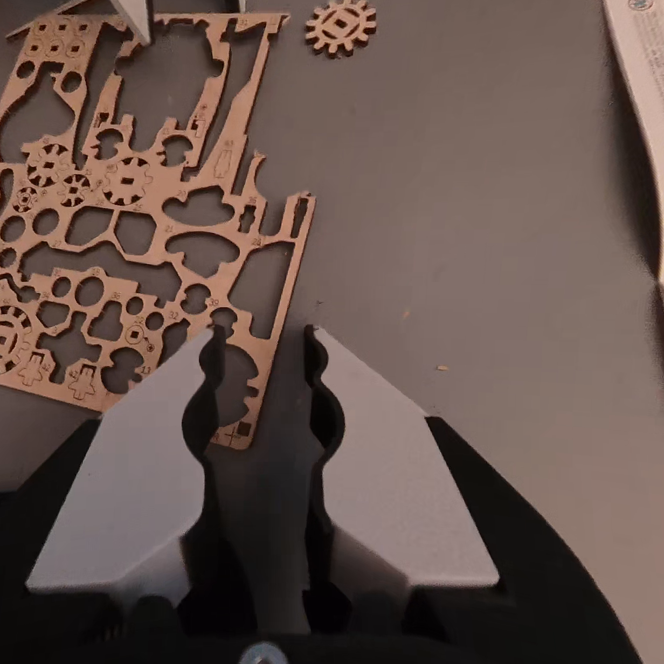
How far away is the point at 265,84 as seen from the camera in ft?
0.640

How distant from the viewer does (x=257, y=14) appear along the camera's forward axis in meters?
0.198

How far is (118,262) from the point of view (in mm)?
172

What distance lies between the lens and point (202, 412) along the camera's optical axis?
3.83 inches

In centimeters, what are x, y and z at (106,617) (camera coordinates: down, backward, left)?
(4.0, -5.4, 3.2)

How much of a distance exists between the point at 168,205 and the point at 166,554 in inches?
6.01

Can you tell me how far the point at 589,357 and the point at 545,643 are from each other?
0.365 ft

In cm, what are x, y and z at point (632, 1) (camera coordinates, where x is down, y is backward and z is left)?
(-12.1, -19.1, -10.7)

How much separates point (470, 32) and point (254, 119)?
9.2cm

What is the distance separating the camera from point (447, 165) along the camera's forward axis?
17.7cm

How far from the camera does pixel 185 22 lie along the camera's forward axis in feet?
0.670

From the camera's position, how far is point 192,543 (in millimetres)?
65

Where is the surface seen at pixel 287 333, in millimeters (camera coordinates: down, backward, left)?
(1, -159, 18)

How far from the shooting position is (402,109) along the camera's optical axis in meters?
0.186

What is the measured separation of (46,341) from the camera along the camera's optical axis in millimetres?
162
